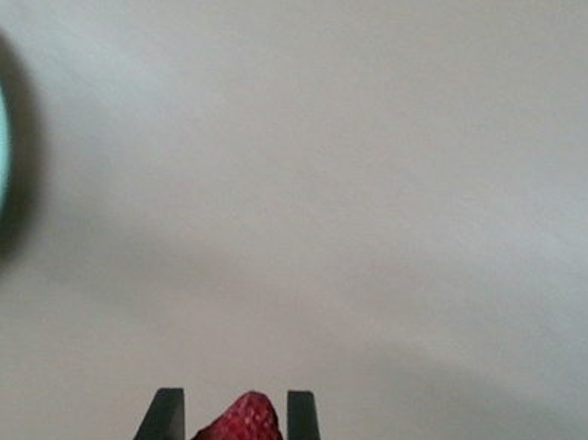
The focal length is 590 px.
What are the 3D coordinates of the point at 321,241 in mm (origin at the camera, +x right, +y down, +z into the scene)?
(14, 11, 312)

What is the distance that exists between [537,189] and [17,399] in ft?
1.008

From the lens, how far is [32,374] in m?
0.324

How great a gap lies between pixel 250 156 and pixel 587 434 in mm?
232

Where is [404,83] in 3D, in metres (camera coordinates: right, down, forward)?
(0.057, -0.070, 0.305)

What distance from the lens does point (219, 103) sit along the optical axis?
1.017 feet

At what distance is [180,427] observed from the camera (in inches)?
6.03

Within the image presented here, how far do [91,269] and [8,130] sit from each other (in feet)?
0.292

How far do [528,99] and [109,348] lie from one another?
260mm

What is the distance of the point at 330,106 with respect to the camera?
12.11 inches

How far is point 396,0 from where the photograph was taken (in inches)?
11.91

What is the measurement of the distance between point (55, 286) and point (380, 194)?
0.185 m

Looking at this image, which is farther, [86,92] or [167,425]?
[86,92]

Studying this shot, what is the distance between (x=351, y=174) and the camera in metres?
0.309

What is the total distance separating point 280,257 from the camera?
12.36 inches

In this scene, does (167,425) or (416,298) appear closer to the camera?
(167,425)

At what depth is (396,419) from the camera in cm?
31.7

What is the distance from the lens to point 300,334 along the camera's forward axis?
0.316 m

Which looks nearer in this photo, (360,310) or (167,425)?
(167,425)

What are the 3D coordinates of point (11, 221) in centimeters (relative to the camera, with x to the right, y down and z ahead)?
(-15.7, 0.1, 31.9)

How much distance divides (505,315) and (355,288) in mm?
79
